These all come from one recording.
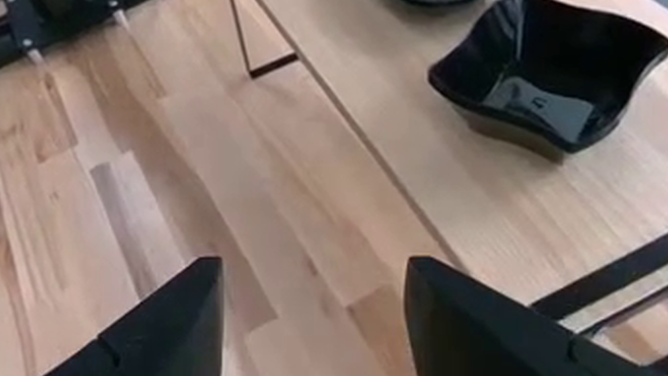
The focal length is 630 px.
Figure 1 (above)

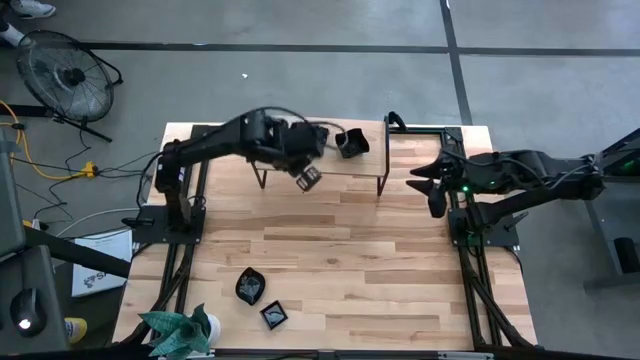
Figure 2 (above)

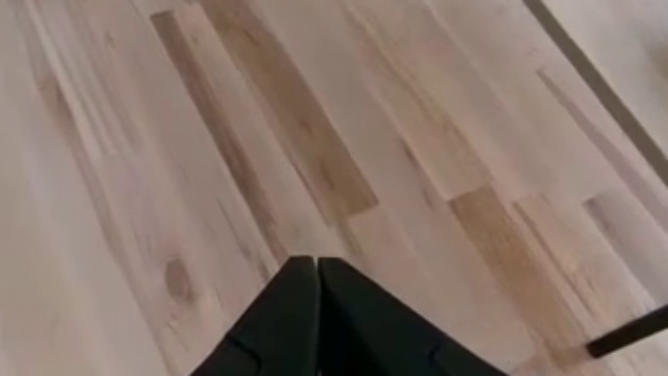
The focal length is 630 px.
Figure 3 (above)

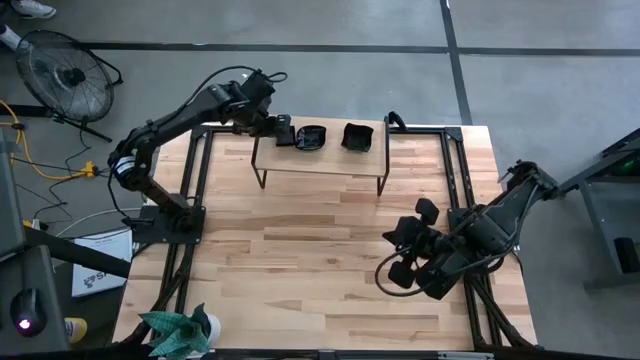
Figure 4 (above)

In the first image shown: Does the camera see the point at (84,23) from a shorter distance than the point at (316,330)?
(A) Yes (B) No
B
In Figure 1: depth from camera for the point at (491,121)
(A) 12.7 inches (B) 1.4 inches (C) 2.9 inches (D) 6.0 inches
A
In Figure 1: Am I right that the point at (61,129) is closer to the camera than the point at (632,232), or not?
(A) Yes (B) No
B
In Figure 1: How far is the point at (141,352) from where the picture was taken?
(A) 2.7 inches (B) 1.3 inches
A
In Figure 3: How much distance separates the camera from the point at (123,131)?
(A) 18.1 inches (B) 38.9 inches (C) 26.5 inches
A
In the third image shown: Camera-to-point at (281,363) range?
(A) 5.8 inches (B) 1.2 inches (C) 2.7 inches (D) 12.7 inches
C
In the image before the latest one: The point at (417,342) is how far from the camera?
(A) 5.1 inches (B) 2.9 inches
B
